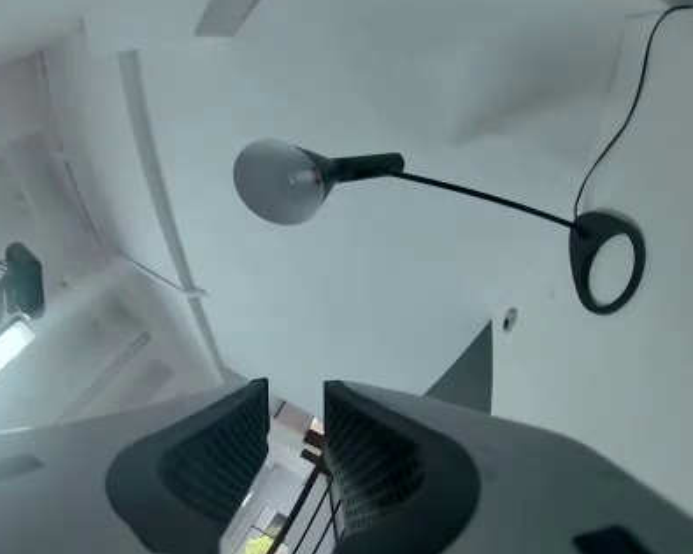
Between the spot at pixel (430,384) and the spot at pixel (164,283), the nearer to the camera turns out to be the spot at pixel (430,384).
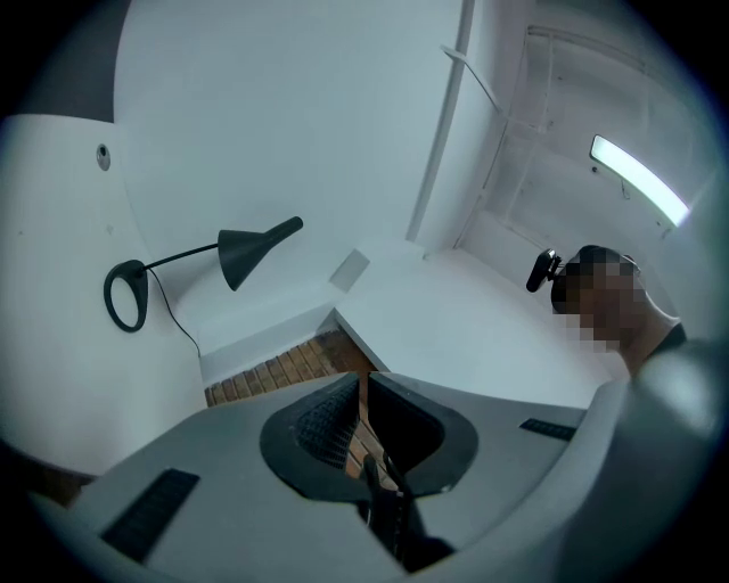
Between the spot at pixel (218,256) and the spot at pixel (513,285), the nearer to the camera turns out to be the spot at pixel (218,256).
